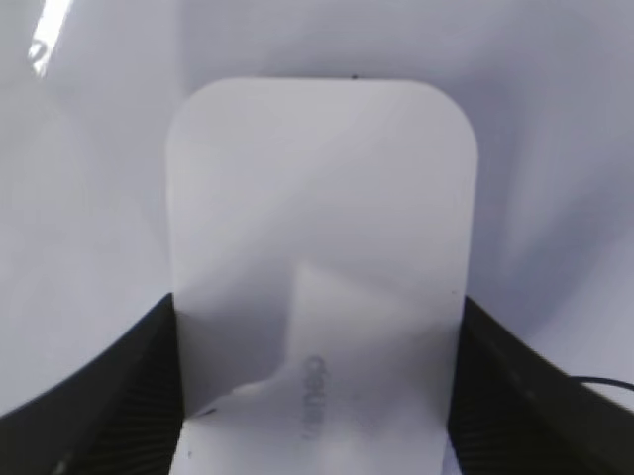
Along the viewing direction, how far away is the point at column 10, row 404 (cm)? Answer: ~17 cm
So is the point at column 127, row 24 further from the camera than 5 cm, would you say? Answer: Yes
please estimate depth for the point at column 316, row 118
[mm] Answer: ~96 mm
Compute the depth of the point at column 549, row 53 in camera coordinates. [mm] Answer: ~111 mm
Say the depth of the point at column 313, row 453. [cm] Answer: ~11 cm
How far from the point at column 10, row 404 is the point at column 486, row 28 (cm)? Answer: ~19 cm
